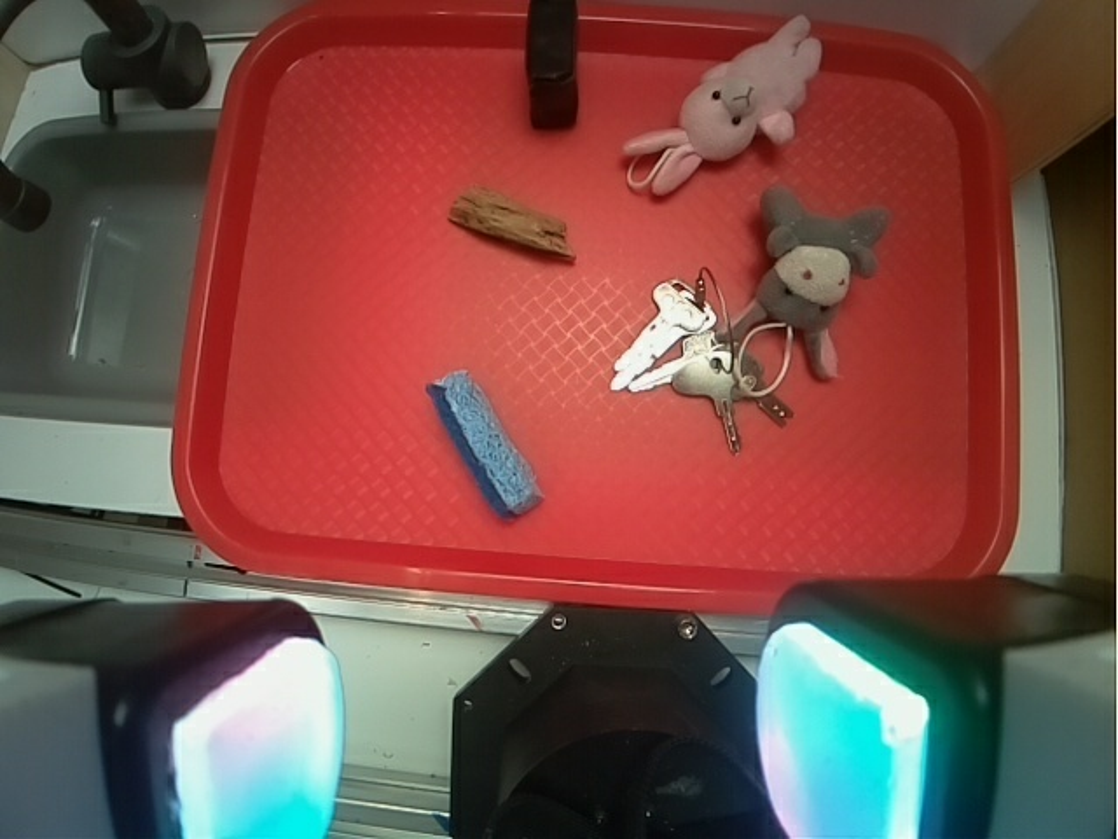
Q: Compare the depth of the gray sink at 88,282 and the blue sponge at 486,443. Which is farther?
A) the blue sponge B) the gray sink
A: B
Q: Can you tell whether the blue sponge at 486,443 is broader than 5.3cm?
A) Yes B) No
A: B
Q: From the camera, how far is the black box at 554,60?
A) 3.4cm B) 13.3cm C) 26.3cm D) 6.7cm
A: C
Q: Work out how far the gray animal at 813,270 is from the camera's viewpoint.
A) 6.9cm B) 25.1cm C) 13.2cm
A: B
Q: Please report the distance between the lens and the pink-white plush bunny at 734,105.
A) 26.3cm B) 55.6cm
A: A
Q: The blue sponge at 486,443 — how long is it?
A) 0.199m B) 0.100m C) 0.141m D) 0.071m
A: D
